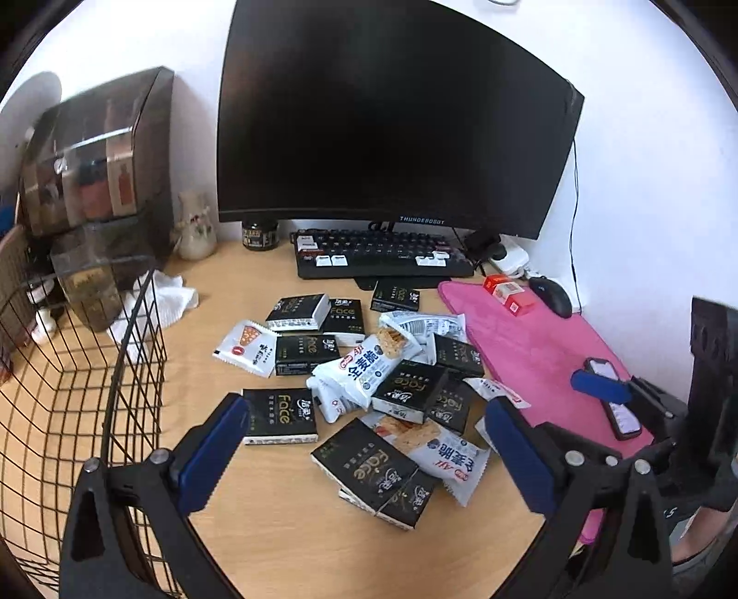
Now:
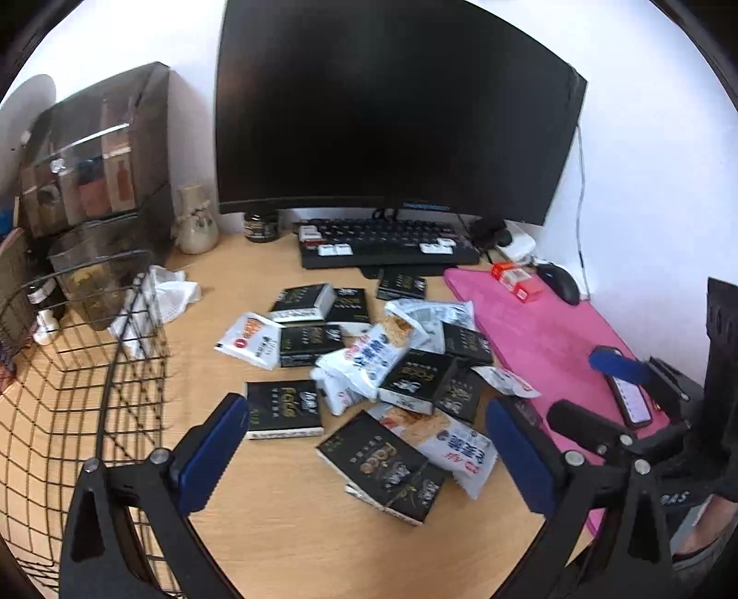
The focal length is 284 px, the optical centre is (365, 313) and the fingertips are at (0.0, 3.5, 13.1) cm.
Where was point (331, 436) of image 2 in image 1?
[326, 442]
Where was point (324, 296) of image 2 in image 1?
[320, 306]
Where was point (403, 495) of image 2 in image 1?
[394, 500]
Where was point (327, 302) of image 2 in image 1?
[323, 312]
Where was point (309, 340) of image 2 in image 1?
[305, 349]
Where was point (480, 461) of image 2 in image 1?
[470, 469]
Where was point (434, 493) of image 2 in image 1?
[425, 499]
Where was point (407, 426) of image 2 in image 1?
[398, 435]
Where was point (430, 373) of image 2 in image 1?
[421, 384]
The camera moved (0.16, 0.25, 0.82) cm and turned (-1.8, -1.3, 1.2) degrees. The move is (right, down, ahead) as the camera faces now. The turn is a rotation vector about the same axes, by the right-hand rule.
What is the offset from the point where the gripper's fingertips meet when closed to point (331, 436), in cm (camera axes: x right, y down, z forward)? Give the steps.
In image 1: (326, 442)
Lens distortion: small
Corrected for the turn = (326, 442) rotated by (1.8, 1.3, -1.2) degrees = (336, 432)
Parallax in x = 336 - 331 = 5 px, too small to triangulate
Estimated depth ≈ 18.2 cm
Right of the camera ≈ -2.3 cm
Down from the camera ≈ 8.4 cm
Offset = (right, down, depth) - fingertips = (-2.3, 8.4, 18.2) - (0.0, 3.5, 13.1) = (-2.3, 4.9, 5.1) cm
Between the fingers? no
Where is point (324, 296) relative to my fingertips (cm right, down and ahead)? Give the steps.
In image 1: (320, 306)
Lens distortion: small
Corrected for the turn = (320, 306) rotated by (1.8, 1.3, -1.2) degrees = (326, 298)
Parallax in x = 326 - 324 = 2 px, too small to triangulate
Estimated depth ≈ 29.6 cm
Right of the camera = (x - centre x) × depth / focal length = (324 - 365) × 29.6 / 284 = -4.3 cm
Down from the camera = (y - centre y) × depth / focal length = (296 - 313) × 29.6 / 284 = -1.8 cm
Offset = (right, down, depth) - fingertips = (-4.3, -1.8, 29.6) - (0.0, 3.5, 13.1) = (-4.3, -5.3, 16.5) cm
Between the fingers? no
